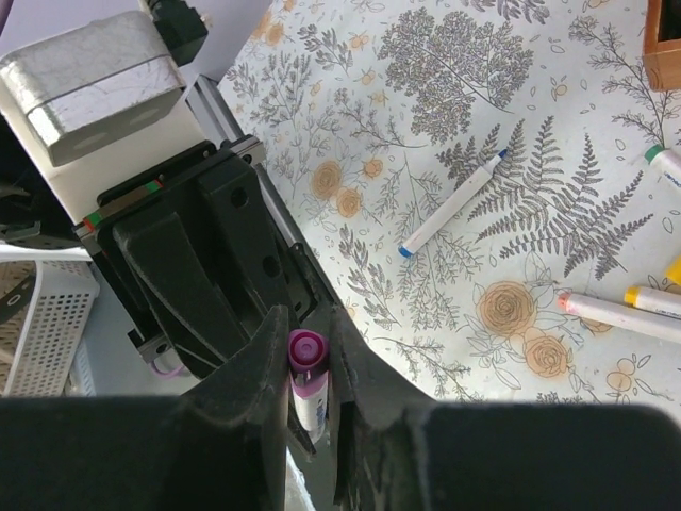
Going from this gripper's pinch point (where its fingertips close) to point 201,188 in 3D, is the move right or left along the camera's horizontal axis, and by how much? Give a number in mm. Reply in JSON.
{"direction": "left", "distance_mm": 41}

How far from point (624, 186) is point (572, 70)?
9.3 cm

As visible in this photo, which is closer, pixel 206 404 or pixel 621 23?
pixel 206 404

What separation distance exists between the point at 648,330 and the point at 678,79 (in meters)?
0.148

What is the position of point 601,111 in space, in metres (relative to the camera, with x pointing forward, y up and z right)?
(0.317, 0.096, 0.173)

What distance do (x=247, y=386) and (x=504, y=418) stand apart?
5.6cm

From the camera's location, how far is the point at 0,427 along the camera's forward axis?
0.103 feet

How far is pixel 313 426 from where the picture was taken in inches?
7.11

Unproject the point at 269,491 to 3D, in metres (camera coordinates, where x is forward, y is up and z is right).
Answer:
(0.070, -0.037, -0.011)

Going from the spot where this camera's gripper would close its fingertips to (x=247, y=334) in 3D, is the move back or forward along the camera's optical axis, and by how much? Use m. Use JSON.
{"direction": "forward", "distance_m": 0.038}

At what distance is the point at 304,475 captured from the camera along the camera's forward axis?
419 mm

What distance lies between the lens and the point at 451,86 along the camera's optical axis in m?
0.391

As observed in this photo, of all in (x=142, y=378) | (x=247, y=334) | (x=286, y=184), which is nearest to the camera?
(x=247, y=334)

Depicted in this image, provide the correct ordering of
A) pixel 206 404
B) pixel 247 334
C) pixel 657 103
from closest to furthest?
pixel 206 404
pixel 247 334
pixel 657 103

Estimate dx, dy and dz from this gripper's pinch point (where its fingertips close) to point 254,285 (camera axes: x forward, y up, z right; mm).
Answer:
(34, 7, -24)

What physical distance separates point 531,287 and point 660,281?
73mm

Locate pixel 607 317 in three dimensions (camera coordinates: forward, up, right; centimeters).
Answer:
(28.8, -3.8, 16.1)

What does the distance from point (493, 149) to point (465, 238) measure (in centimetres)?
7.1

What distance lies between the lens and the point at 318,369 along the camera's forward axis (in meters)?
0.126

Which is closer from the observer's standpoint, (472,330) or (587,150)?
(587,150)

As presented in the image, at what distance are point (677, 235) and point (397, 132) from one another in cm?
22.4

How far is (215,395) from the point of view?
76mm

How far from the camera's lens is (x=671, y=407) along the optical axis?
0.271 meters

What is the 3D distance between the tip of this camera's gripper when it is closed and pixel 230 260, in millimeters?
50

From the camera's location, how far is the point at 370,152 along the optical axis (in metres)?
0.434

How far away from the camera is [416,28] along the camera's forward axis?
1.387 ft
